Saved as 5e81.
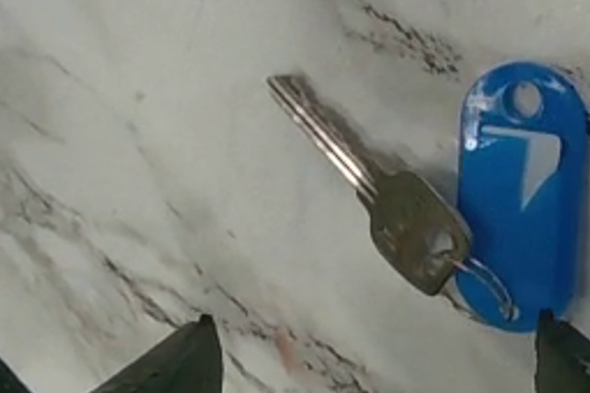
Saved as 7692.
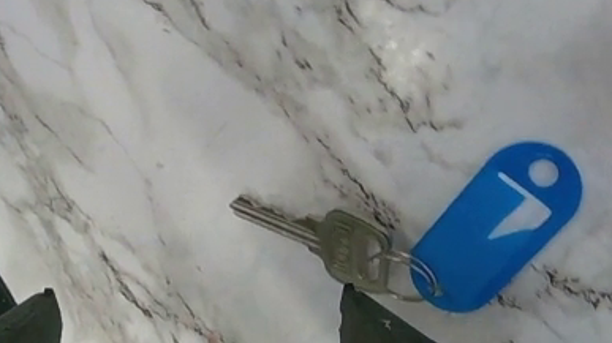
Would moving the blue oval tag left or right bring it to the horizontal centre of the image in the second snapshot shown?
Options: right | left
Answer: left
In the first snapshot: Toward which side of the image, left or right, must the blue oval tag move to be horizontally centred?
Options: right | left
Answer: left
